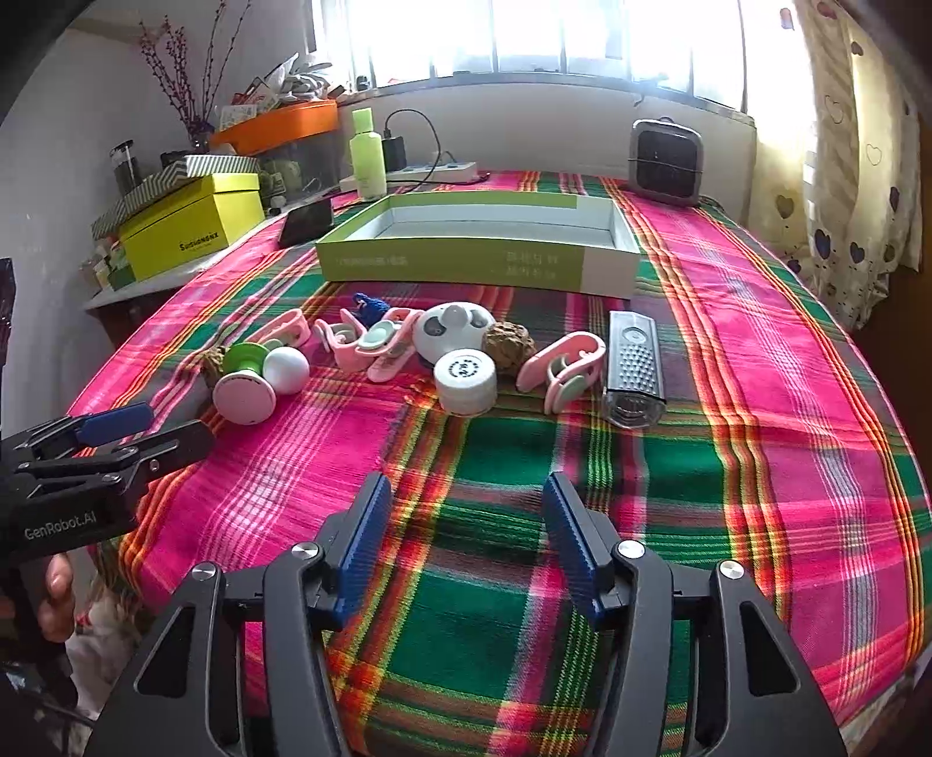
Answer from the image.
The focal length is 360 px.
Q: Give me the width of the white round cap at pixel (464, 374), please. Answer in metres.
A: 0.025 metres
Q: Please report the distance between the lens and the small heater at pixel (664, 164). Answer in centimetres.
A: 38.9 centimetres
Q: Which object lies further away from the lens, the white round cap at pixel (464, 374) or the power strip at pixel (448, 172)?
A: the power strip
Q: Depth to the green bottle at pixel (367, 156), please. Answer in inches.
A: 17.5 inches
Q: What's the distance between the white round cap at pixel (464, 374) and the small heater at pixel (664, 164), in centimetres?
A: 50.2 centimetres
